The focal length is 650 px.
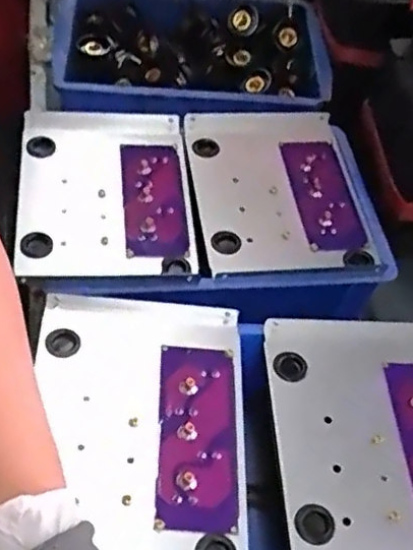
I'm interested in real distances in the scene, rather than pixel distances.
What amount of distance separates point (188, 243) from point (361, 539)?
0.270 m

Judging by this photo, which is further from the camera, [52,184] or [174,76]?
[174,76]

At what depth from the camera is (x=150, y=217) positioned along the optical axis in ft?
1.842

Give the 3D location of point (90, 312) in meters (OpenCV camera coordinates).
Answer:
(-0.088, 0.028, 0.488)

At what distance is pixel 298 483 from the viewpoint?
0.427 metres

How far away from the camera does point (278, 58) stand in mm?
772

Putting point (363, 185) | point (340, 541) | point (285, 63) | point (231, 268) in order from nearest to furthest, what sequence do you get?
point (340, 541) → point (231, 268) → point (363, 185) → point (285, 63)

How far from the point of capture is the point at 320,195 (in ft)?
1.998

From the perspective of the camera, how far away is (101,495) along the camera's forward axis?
1.324 feet

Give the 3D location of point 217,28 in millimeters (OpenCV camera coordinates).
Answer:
(12, -289, 809)

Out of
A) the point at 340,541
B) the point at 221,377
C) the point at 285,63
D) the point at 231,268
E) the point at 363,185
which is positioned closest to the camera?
the point at 340,541

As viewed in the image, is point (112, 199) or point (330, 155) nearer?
point (112, 199)

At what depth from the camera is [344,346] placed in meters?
0.500

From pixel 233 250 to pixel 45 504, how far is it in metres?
0.302

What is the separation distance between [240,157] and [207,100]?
105mm

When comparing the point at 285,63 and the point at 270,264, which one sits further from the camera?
the point at 285,63

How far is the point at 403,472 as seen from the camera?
0.443 metres

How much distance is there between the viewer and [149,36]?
797 mm

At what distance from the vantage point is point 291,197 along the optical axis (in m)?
0.607

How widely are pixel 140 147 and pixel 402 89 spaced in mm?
249

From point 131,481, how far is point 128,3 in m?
0.593

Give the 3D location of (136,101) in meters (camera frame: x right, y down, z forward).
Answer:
(-0.071, -0.175, 0.683)

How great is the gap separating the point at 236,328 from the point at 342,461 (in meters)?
0.126
